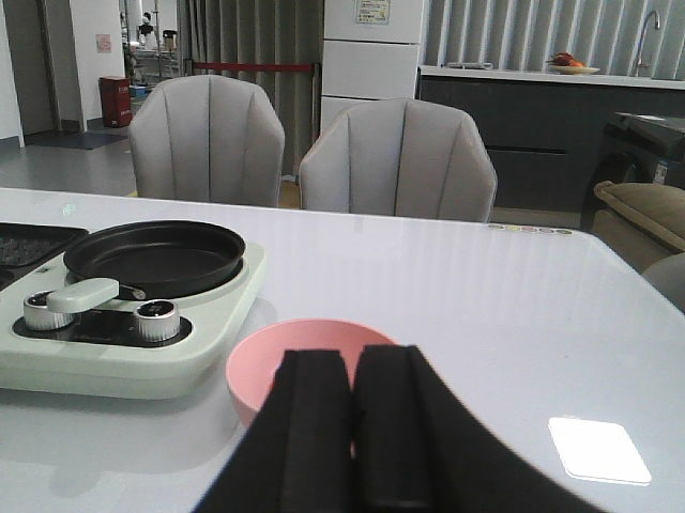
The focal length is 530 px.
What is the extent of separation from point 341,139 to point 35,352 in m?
1.05

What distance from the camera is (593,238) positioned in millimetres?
857

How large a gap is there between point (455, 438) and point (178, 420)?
0.36 metres

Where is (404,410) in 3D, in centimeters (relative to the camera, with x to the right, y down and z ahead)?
(1.1, 2.9, 9.1)

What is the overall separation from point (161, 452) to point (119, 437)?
36mm

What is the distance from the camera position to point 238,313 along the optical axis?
448mm

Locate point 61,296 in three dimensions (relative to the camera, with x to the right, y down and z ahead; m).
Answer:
(-0.191, 0.036, 0.365)

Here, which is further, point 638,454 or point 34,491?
point 638,454

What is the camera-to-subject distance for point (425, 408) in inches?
3.44

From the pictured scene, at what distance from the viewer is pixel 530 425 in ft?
1.36

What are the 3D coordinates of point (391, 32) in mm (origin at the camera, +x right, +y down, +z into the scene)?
(301, -1237, 3092)

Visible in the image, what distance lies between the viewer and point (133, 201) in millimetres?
917

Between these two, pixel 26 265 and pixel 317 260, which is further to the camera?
pixel 317 260

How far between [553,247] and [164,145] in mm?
1330

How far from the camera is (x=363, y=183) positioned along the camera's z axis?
1.36 metres

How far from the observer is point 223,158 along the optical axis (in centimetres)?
180.7

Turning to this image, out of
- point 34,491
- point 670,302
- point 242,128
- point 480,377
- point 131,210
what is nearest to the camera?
point 34,491

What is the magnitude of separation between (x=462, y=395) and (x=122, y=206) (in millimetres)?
672

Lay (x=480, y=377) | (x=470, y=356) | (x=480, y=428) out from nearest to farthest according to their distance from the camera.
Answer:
(x=480, y=428) < (x=480, y=377) < (x=470, y=356)

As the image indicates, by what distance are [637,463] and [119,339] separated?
38.5cm

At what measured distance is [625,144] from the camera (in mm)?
1961

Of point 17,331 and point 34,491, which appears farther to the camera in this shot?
point 17,331

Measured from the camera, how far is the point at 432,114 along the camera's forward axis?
134.1 centimetres
